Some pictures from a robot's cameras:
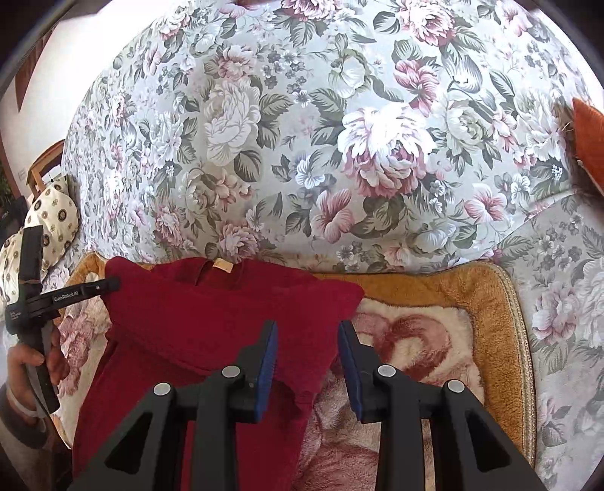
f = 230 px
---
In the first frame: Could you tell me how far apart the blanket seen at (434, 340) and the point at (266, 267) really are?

Around 24.9 centimeters.

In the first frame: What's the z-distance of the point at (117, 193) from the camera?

Around 40.5 centimeters.

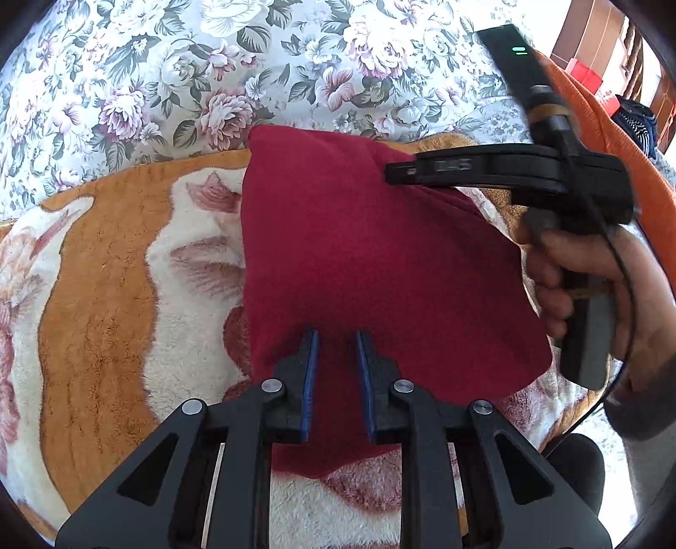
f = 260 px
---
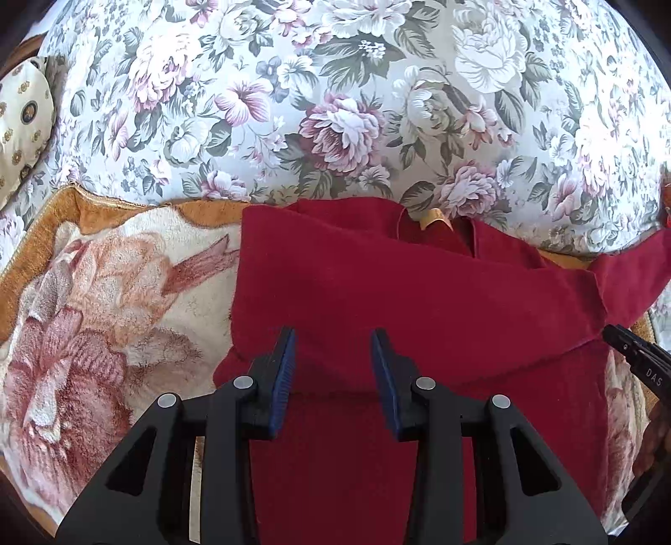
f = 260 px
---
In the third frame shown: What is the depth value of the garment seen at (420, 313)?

Around 17.3 centimeters.

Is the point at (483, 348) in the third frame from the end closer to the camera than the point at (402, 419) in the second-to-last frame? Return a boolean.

False

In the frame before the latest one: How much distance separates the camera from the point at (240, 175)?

Around 27.0 centimeters.

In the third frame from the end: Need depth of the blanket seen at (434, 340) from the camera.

Around 20.7 centimeters.

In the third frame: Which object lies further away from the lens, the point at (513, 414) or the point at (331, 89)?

The point at (331, 89).

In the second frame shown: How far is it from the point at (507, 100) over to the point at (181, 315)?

Around 60.8 centimeters.

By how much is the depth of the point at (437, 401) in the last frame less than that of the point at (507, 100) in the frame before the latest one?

27.0 centimeters.

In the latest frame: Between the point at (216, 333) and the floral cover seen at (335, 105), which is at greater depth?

The floral cover seen at (335, 105).

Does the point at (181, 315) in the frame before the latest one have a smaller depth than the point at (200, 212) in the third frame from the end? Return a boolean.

True

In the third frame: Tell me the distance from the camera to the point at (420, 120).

Around 21.4 centimeters.

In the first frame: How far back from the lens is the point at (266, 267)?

Around 34.7 centimeters.

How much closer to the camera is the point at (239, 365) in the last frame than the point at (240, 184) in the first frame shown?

16.6 centimeters.

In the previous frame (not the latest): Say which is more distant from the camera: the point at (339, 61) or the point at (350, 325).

The point at (339, 61).

